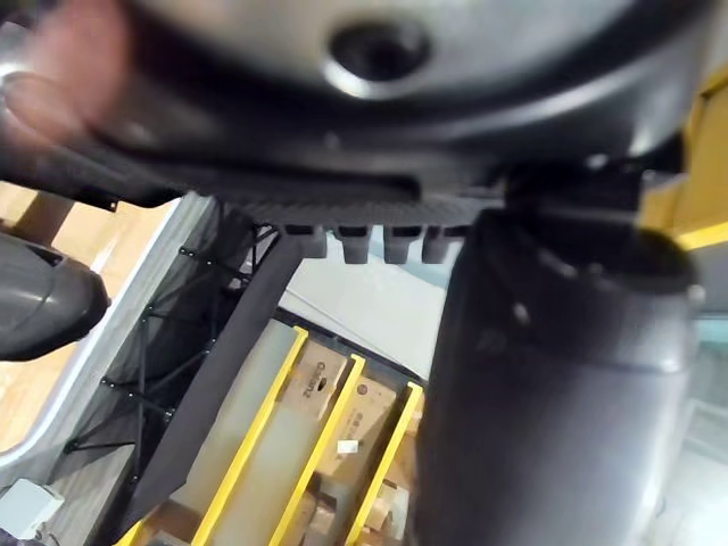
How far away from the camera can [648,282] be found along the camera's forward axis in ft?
0.146

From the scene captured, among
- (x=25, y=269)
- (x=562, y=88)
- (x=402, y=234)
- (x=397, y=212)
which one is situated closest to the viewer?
(x=562, y=88)

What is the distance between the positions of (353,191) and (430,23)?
2.8 centimetres

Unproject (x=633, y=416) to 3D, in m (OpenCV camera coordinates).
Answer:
(0.033, 0.016, 0.044)

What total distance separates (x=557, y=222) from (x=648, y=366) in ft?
0.073

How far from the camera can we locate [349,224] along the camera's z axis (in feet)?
0.275

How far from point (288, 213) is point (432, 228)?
4.0 centimetres

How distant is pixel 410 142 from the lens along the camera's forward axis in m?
0.052

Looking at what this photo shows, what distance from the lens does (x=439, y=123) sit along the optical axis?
1.94 inches

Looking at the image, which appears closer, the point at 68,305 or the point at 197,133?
the point at 197,133

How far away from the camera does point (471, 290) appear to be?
0.054 m

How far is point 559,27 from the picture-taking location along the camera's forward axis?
1.59 inches

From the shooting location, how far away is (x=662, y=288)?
0.044m

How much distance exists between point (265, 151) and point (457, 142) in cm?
3.0

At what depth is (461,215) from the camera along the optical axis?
7.0cm

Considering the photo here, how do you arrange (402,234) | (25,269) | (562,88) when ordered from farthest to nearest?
(25,269) > (402,234) > (562,88)

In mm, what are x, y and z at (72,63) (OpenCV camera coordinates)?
(-41, -30, 44)

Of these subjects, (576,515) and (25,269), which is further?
(25,269)

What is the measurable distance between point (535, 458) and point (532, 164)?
4.4 cm

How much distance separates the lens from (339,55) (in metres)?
0.045

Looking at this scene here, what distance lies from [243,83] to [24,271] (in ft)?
1.377

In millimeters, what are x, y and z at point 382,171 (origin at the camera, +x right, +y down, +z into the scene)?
(1, -20, 56)

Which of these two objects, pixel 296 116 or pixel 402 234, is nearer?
pixel 296 116
